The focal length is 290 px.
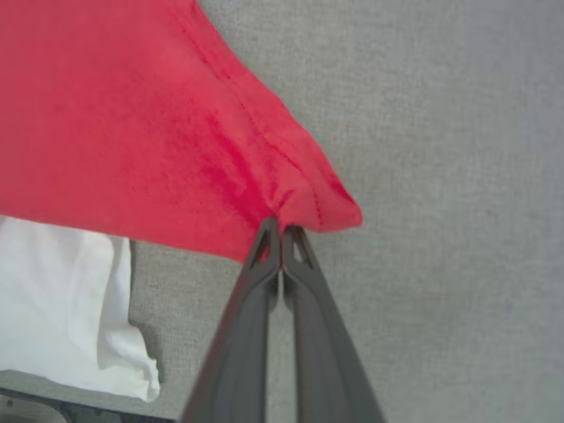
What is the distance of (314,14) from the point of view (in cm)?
14.2

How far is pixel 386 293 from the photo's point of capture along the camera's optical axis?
0.155m

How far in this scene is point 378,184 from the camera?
14.6 centimetres

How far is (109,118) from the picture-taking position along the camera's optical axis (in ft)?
0.466

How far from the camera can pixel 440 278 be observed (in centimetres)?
15.6

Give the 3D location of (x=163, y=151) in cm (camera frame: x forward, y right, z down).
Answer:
(14.2, -5.9, -3.0)

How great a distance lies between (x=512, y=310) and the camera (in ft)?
0.520

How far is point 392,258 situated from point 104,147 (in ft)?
0.524

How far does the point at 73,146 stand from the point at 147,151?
0.039m

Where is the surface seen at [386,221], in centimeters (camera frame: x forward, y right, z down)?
(14.9, 5.4, 0.5)

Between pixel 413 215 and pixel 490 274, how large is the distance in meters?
0.056

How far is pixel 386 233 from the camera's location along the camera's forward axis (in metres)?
0.150

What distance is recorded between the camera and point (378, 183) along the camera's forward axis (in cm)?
14.6

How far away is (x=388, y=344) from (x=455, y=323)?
0.126 feet

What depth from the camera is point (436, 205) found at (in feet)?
0.491

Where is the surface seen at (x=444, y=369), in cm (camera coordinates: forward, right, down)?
(15.9, 9.0, 8.8)
